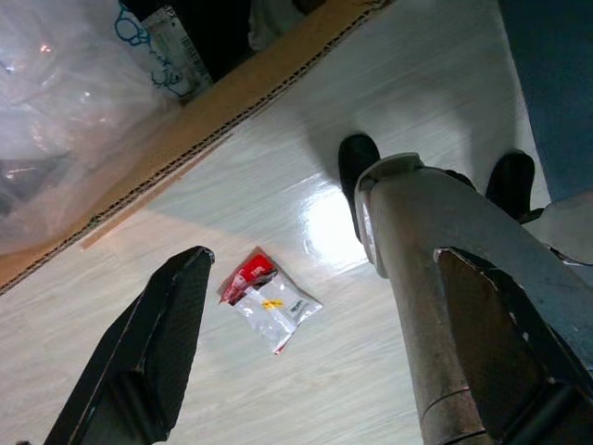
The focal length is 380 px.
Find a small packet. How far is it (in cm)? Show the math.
Pixel: (260, 292)
Edges: (237, 272), (296, 327)
Size in the image = sqrt((296 - 237)**2 + (327 - 272)**2) = 81 px
True size ~ 15.1 cm
Distance = focal length * true size / size in the image = 380 * 15.1 / 81 = 70.8 cm
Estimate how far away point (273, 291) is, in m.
0.65
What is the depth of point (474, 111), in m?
0.58
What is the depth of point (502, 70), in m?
0.57
